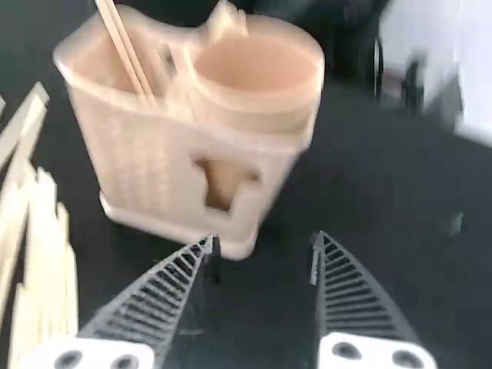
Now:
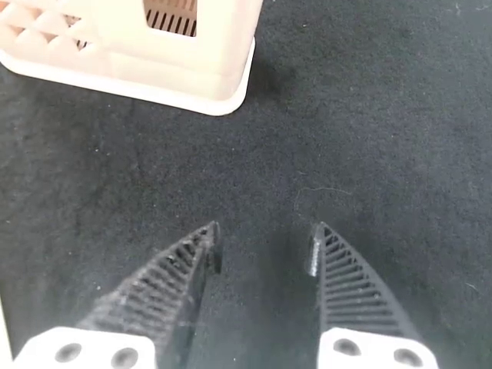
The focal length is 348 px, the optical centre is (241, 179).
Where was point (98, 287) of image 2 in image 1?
hidden
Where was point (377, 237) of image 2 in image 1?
hidden
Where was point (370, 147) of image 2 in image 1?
hidden
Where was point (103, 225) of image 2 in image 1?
hidden
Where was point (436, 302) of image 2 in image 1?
out of view
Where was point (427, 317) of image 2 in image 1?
out of view
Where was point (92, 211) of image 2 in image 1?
hidden
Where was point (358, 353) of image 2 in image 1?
on the gripper
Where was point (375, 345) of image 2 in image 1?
on the gripper
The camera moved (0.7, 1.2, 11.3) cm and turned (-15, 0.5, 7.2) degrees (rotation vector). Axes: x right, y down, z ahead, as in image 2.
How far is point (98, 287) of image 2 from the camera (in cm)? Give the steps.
Match in image 1: hidden, so can't triangulate
Depth by eye: about 16.6 cm
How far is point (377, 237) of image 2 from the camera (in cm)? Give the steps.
Match in image 1: hidden, so can't triangulate
Depth by eye: about 18.8 cm
